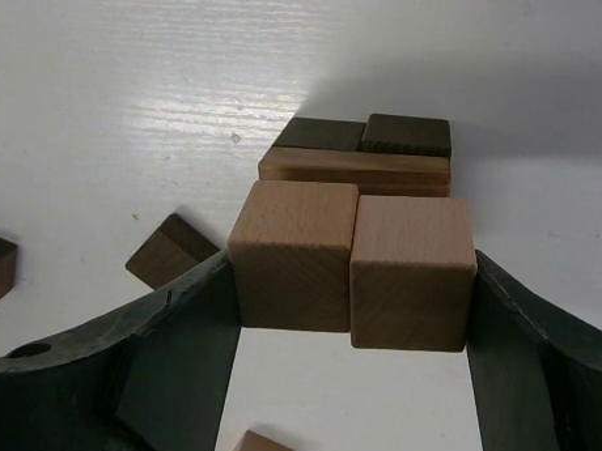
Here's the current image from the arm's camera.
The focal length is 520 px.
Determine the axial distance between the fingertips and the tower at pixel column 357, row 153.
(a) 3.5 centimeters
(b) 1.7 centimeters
(a) 3.5 centimeters
